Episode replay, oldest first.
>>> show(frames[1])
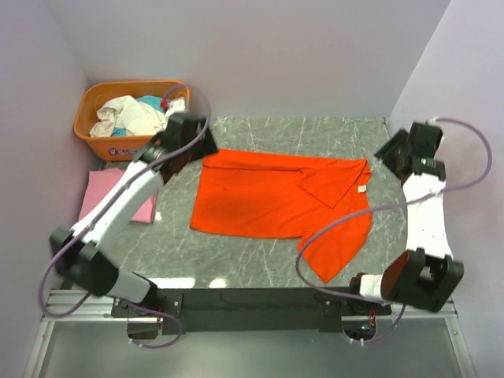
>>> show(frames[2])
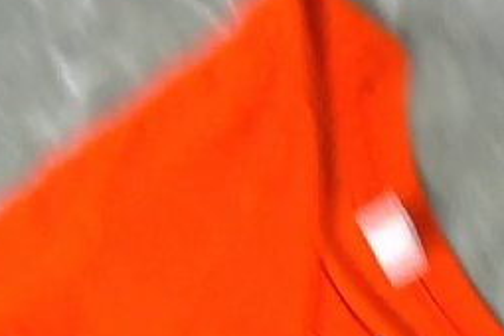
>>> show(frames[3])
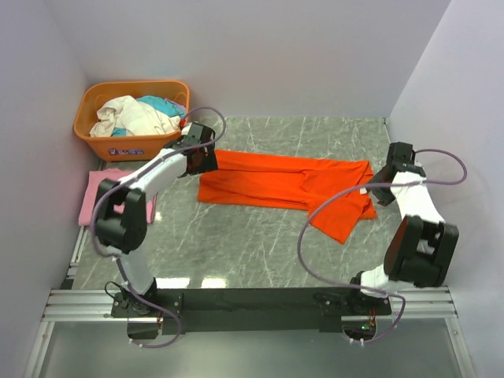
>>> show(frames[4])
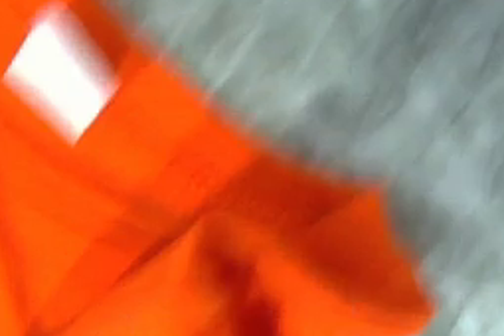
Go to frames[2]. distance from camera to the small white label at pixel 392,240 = 347 millimeters
